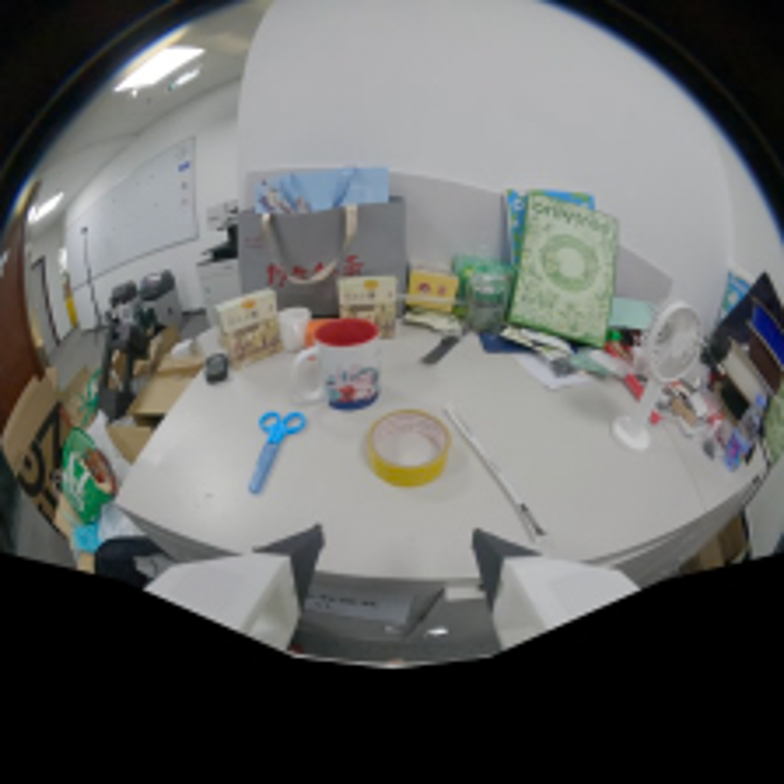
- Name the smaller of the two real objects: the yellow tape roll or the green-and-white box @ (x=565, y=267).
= yellow tape roll
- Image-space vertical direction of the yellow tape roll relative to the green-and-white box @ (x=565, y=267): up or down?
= down
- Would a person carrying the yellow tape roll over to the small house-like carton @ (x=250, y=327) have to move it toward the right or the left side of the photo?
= left
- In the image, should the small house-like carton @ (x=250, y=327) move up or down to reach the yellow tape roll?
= down
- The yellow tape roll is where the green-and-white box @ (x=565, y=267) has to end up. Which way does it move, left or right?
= left
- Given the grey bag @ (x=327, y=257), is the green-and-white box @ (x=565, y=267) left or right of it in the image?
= right
